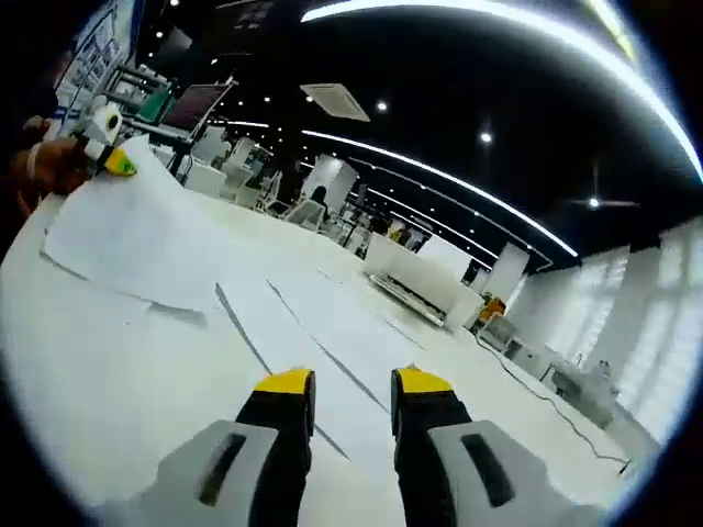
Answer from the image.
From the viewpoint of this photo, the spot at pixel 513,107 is one thousand six hundred twenty millimetres away.
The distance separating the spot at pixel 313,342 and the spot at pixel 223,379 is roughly one hundred twenty-three millimetres.
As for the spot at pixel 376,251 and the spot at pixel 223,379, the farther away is the spot at pixel 376,251.
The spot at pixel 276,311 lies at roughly two hundred fifty-five millimetres from the camera.
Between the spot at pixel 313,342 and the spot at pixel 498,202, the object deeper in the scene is the spot at pixel 498,202.
